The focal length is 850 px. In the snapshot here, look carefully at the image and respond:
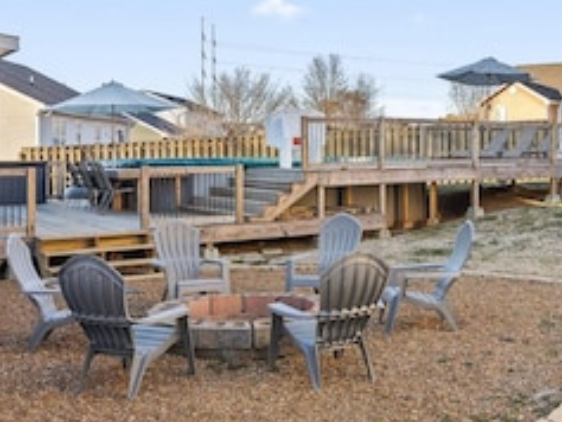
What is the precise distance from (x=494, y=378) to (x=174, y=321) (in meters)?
2.18

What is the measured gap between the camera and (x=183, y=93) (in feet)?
142

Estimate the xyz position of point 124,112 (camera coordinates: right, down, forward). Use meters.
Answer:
(-3.06, -1.99, 17.17)

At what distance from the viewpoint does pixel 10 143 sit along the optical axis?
29481 millimetres

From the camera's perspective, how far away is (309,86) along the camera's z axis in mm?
43844

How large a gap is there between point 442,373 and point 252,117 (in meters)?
34.9

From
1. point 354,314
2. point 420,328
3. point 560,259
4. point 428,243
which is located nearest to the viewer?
point 354,314

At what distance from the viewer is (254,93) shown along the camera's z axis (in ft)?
135

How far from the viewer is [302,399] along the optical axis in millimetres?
5331

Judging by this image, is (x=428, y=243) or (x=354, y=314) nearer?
(x=354, y=314)

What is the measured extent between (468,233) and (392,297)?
1028 mm

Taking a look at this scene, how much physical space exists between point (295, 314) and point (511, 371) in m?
1.55

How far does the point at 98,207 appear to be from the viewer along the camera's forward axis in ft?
46.4

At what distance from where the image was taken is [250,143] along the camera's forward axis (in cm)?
2030

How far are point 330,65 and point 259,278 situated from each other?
35.8 metres

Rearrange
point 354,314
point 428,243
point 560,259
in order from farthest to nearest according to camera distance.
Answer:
point 428,243
point 560,259
point 354,314

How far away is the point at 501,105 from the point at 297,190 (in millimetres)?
31026

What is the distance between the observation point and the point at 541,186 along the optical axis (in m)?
18.5

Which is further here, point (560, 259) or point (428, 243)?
point (428, 243)

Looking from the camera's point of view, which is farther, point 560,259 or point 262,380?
point 560,259

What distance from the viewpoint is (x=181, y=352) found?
6.37 m

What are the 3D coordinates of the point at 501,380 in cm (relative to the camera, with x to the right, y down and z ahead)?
(147, 112, 560)

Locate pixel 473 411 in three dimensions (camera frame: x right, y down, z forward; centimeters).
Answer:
(114, 117, 499)
